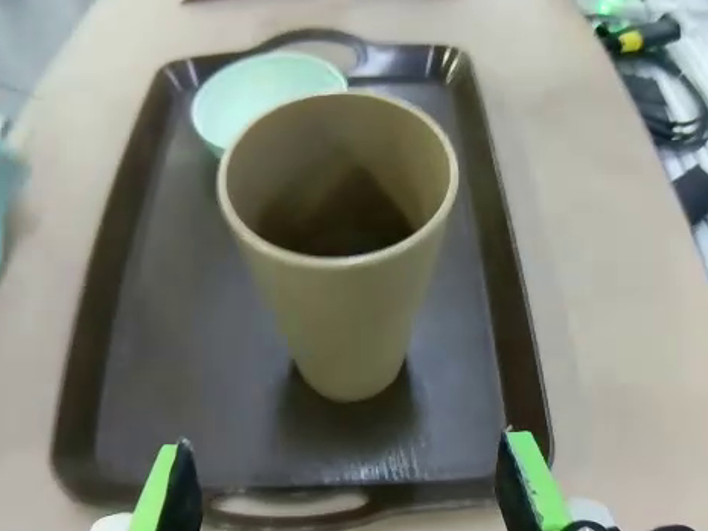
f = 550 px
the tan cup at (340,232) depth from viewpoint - 11.4 inches.
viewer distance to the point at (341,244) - 11.7 inches.
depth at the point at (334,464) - 11.6 inches.
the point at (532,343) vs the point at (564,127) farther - The point at (564,127).
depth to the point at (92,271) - 13.7 inches.
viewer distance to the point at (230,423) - 12.2 inches.
